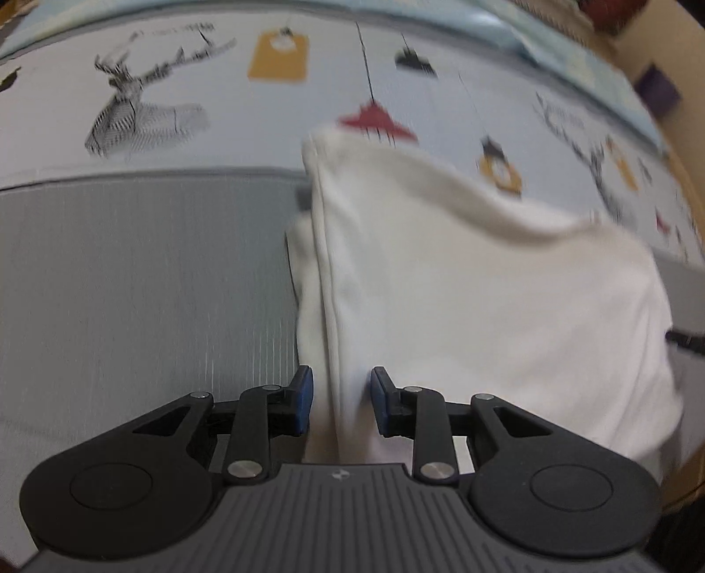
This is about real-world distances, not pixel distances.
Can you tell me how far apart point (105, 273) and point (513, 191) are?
354mm

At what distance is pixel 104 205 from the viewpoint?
0.608 ft

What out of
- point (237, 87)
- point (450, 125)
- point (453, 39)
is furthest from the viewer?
point (453, 39)

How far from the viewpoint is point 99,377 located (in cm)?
15.4

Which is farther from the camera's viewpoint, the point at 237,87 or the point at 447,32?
the point at 447,32

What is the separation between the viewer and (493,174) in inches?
11.14

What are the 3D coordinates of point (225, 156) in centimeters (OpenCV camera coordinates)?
(-8.8, -10.4, 21.9)

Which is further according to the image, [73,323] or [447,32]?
[447,32]

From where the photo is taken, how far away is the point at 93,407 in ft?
0.483

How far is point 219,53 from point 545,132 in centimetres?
42.0

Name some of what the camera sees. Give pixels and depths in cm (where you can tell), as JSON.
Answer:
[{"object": "grey ribbed mat", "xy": [146, 287], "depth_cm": 17.8}, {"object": "white garment", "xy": [463, 287]}, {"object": "pale printed sheet", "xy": [308, 110], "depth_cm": 25.2}]

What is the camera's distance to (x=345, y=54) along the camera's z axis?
296mm

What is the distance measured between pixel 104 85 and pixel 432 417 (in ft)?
1.279

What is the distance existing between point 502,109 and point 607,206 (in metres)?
0.199

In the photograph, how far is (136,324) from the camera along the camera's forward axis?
17.0 centimetres

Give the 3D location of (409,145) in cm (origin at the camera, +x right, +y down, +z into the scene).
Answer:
(5.8, -13.4, 26.6)

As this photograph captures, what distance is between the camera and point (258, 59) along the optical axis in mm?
264

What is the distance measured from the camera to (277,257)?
0.204 meters
